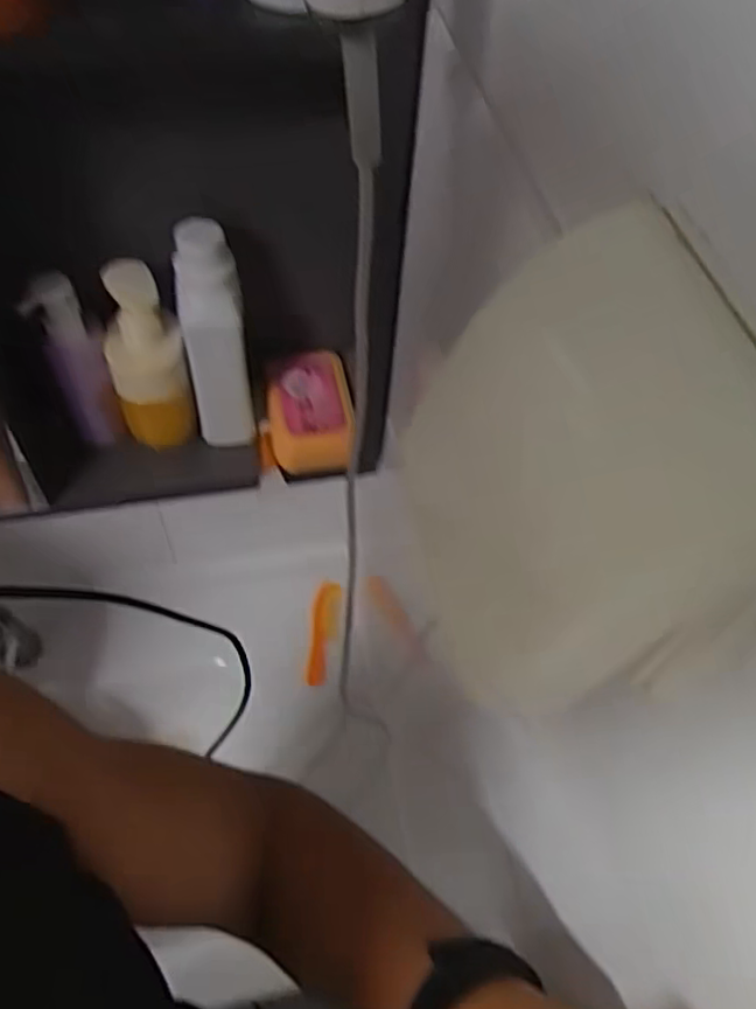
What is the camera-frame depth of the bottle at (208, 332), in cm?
57.0
